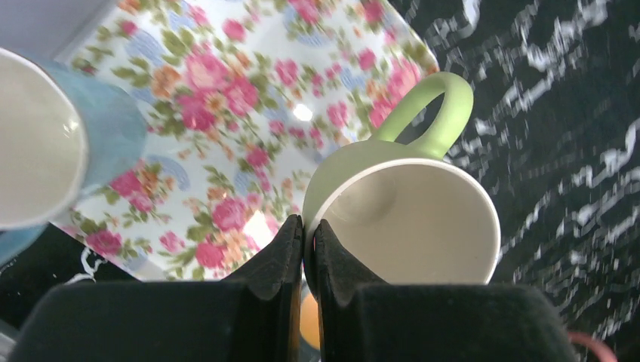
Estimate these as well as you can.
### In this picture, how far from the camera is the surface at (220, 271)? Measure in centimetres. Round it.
29 cm

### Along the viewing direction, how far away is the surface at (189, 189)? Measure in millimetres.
269 mm

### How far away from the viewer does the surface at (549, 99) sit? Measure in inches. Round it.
12 in

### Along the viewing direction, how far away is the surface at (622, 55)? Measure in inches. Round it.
12 in

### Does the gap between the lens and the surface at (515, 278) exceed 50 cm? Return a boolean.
false

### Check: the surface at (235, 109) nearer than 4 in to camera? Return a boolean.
false

